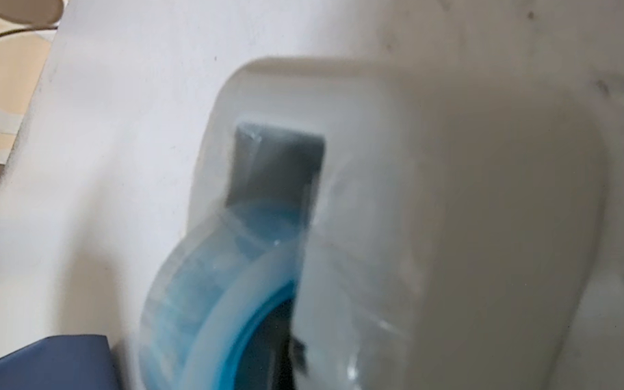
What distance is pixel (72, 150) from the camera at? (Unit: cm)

30.8 cm.

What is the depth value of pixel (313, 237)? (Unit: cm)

6.6 cm.

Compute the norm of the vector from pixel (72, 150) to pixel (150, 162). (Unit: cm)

13.3 cm.

